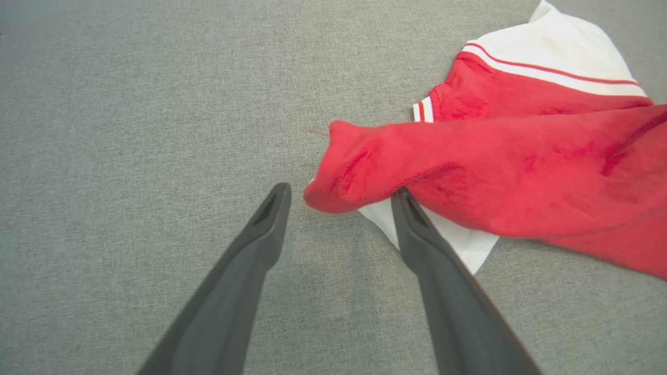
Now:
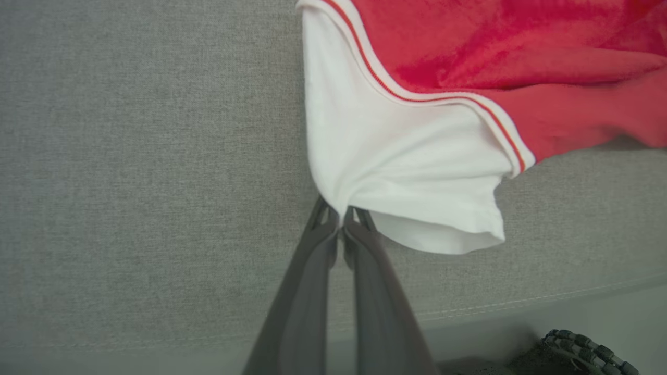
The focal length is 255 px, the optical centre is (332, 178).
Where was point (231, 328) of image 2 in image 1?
out of view
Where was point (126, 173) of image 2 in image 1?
out of view
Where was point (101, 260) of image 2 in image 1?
out of view
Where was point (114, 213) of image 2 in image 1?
out of view
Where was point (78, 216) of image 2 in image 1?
out of view
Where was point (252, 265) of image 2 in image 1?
out of view
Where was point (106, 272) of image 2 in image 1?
out of view
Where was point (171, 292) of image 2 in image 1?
out of view
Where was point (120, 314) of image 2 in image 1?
out of view
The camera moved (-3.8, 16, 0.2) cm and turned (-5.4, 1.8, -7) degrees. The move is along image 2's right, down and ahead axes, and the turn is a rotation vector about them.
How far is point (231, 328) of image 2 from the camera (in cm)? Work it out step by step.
In image 1: out of view, so can't triangulate
Estimated depth: about 15.4 cm
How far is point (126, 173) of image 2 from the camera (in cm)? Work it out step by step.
In image 1: out of view, so can't triangulate
Estimated depth: about 14.2 cm
